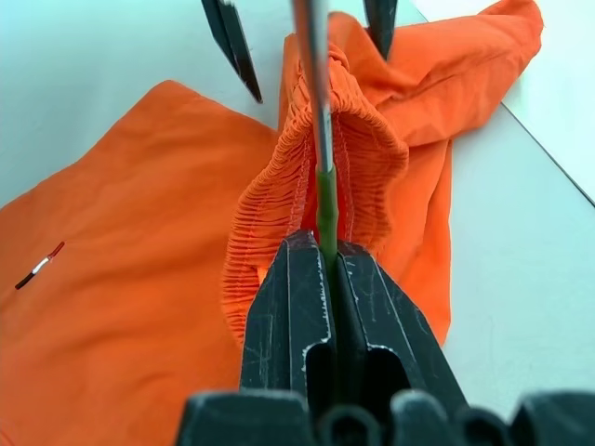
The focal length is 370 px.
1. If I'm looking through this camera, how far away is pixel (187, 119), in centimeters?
Maybe 26.3 centimetres.
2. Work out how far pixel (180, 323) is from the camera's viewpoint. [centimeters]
Close to 20.9 centimetres.
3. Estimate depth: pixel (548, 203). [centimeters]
Around 27.6 centimetres.
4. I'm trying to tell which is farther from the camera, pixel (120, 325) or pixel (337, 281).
Pixel (120, 325).
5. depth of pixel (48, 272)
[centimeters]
It's 21.4 centimetres away.
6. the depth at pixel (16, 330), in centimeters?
Around 19.9 centimetres.
